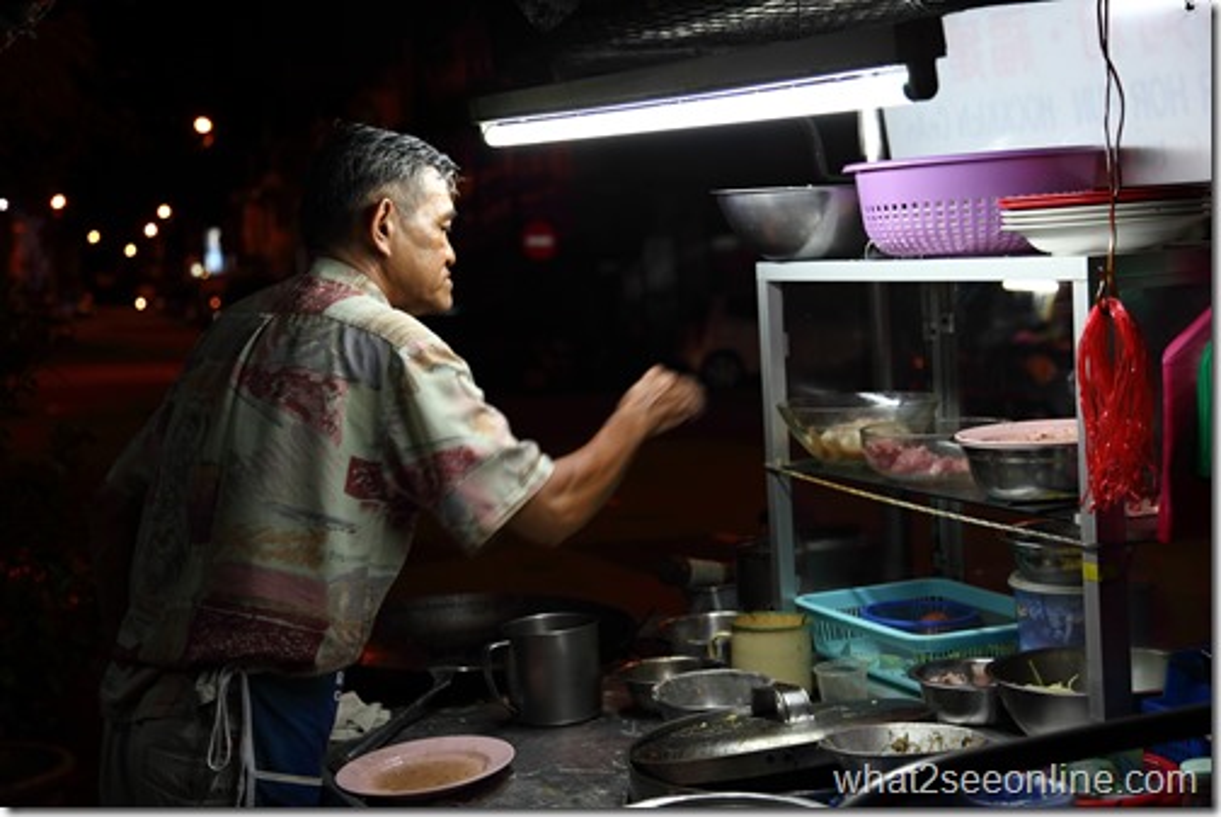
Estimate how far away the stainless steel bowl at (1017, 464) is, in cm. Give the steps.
Opposite edges: (954, 439), (1078, 435)
Real size ≈ 26.7 cm
Size in the image = √((1078 − 954)² + (439 − 435)²) = 124 px
Focal length ≈ 1610 px
Depth = focal length × real size / size in the image = 1610 × 26.7 / 124 = 346.7 cm
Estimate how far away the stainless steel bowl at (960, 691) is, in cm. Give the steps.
Opposite edges: (919, 690), (996, 691)
Real size ≈ 17.2 cm
Size in the image = √((996 − 919)² + (691 − 690)²) = 77 px
Depth = focal length × real size / size in the image = 1610 × 17.2 / 77 = 359.6 cm
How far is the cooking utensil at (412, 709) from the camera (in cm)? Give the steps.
Opposite edges: (335, 766), (461, 665)
Real size ≈ 39.7 cm
Size in the image = √((461 − 335)² + (766 − 665)²) = 161 px
Depth = focal length × real size / size in the image = 1610 × 39.7 / 161 = 397.0 cm
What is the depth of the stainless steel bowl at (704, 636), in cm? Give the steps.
Opposite edges: (659, 627), (732, 627)
Real size ≈ 20.7 cm
Size in the image = 732 − 659 = 73 px
Depth = focal length × real size / size in the image = 1610 × 20.7 / 73 = 456.5 cm
